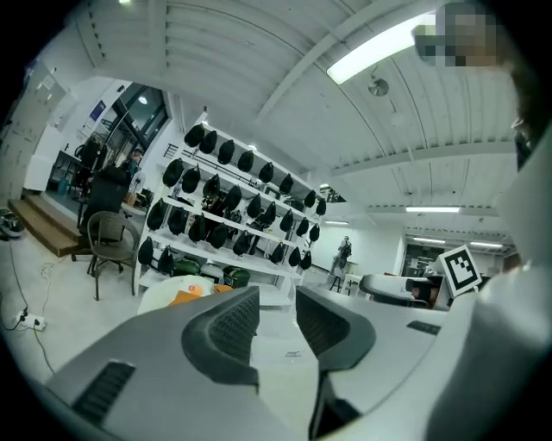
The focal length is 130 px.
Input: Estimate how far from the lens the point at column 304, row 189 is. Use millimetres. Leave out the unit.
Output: 1839
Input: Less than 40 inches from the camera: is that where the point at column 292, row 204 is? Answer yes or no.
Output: No
